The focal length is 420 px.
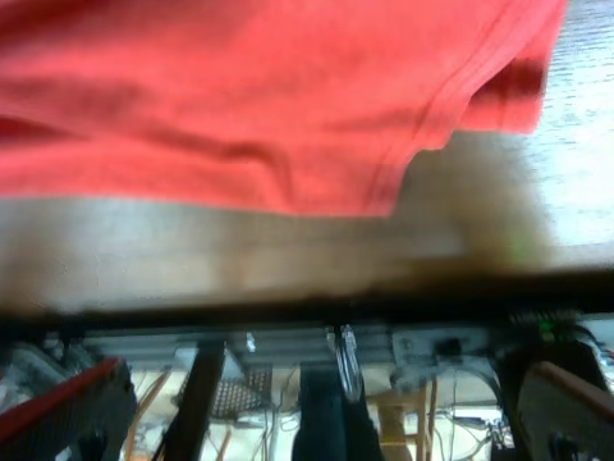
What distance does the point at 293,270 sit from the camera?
0.970 ft

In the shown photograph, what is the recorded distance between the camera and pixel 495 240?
25.4 centimetres

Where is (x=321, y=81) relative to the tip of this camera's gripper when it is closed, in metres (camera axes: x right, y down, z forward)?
(0.003, -0.103, 0.094)

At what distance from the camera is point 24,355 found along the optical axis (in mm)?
379

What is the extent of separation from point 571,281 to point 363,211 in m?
0.153

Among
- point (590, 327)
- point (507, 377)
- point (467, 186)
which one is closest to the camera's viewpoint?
point (467, 186)

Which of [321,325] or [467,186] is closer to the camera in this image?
[467,186]

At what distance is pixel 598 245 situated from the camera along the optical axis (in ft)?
0.811

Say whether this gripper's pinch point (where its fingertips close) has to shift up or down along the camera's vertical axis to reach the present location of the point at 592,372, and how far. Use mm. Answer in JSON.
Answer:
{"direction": "down", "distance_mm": 50}

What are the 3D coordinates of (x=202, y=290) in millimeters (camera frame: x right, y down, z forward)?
(-80, 46, 323)

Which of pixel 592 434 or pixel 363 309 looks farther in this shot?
pixel 363 309

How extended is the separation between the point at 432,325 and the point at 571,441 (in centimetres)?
21.1

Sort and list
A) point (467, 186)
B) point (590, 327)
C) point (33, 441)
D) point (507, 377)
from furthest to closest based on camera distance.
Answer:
point (507, 377), point (590, 327), point (467, 186), point (33, 441)

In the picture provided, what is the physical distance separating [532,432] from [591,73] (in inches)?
6.60

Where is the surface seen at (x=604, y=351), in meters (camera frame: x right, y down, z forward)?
(0.193, 0.078, 0.258)

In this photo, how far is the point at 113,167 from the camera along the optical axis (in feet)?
0.814

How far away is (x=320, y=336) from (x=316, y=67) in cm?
20.4

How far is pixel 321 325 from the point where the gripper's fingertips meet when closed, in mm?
222

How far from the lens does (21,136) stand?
0.779 ft

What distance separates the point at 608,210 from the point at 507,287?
0.081 m

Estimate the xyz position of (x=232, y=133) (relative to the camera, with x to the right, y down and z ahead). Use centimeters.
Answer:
(-4.0, -5.1, 22.3)

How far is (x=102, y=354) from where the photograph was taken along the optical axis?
378 mm

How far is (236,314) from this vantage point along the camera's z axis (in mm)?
340

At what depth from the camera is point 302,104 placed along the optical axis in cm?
20.6

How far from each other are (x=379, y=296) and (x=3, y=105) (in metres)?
0.254

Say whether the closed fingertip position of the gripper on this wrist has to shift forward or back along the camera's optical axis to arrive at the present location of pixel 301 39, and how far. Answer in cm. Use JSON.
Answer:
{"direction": "forward", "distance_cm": 8.1}

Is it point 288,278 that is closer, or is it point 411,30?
point 411,30
